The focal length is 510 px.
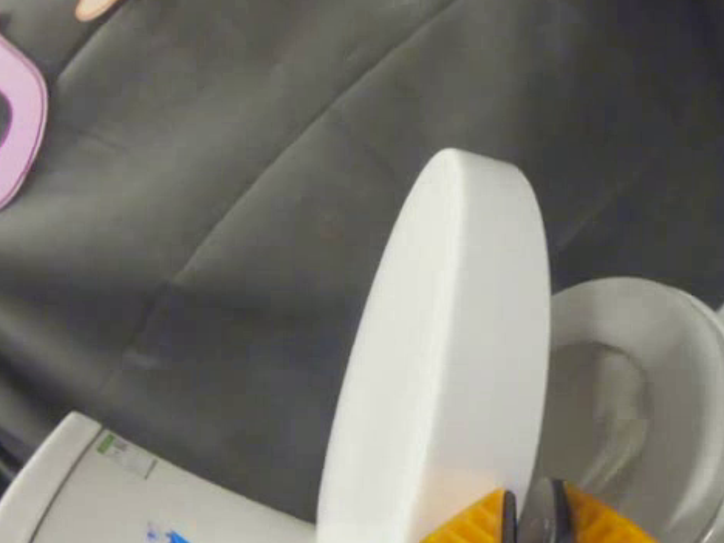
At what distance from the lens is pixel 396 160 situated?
0.658 meters

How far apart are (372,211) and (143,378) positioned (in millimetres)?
479

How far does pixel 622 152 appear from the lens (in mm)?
638

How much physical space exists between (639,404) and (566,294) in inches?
5.46

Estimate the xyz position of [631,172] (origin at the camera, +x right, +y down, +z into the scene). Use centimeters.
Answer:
(37.9, -17.3, 64.6)

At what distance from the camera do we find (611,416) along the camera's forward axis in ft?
0.906

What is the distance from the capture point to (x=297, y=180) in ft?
2.211

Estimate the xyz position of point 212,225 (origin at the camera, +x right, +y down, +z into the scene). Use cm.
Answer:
(-21.4, -7.5, 69.5)

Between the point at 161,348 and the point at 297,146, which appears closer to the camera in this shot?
the point at 297,146

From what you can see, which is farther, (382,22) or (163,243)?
(163,243)

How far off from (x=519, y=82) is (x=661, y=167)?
264 millimetres

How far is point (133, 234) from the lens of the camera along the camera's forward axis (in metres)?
0.702

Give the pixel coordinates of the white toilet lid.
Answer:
[441,361]

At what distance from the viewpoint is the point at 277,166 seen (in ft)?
2.199

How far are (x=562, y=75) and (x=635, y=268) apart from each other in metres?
0.353

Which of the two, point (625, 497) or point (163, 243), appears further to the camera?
point (163, 243)

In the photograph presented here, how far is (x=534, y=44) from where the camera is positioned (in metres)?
0.598

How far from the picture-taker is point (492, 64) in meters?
0.611
